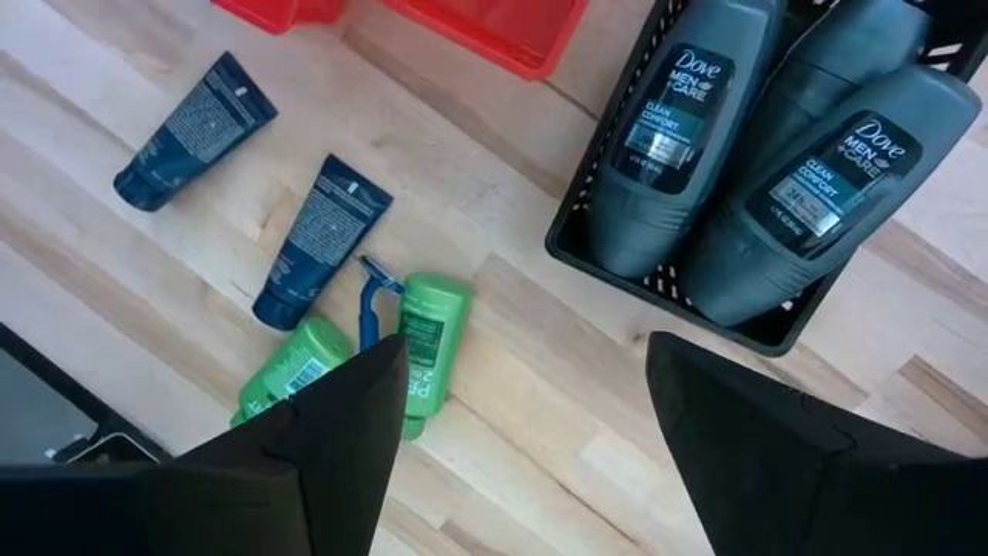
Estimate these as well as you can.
Hey, can you tell whether the gripper is left or right of the grey oval bottles at (680, 132) in this picture? left
Does the dark basket at (612, 260) lie to the right of the gripper in the frame? yes
Does a forward translation of 18 centimetres leave the gripper's fingertips short of the point level with the dark basket at (612, 260)? no
Does the dark basket at (612, 260) need to move down or up in the image so that it reaches the grey oval bottles at (680, 132)? up
